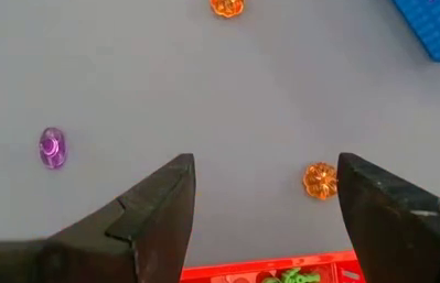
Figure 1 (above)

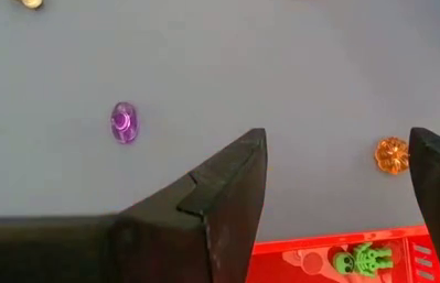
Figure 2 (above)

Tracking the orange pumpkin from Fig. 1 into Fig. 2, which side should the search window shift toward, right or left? right
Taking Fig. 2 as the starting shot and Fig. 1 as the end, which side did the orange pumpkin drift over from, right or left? right
